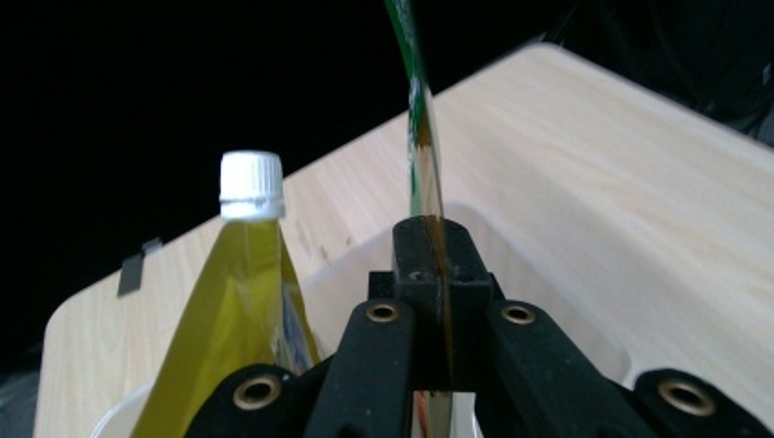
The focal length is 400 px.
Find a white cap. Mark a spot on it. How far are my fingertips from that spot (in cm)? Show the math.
Where the fingertips would meet: pixel (418, 242), depth ≈ 11.2 cm
White cap: pixel (251, 185), depth ≈ 12.2 cm
Forward = object depth - fingertip depth = 12.2 - 11.2 = 1.0 cm
Right of the fingertips ≈ -5.1 cm
Down from the fingertips ≈ -1.7 cm
Straight-line distance = sqrt(forward^2 + right^2 + down^2) = sqrt(1.0^2 + (-5.1)^2 + (-1.7)^2) = 5.5 cm
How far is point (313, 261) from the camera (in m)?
0.346
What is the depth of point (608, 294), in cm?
26.9
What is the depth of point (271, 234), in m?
0.108
